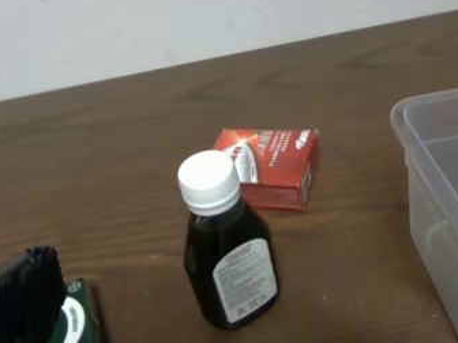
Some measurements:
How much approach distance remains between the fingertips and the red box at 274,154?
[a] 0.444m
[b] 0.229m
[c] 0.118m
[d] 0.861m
[b]
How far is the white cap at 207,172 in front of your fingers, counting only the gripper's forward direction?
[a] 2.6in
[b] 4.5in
[b]
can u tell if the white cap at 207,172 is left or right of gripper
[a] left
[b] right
[a]
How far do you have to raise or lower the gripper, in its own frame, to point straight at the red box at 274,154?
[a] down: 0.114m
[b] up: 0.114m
[a]
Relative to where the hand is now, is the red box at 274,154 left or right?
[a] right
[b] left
[a]
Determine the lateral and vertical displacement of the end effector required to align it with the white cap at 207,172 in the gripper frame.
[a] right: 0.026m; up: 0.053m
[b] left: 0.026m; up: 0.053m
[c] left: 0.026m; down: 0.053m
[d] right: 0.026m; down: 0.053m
[c]
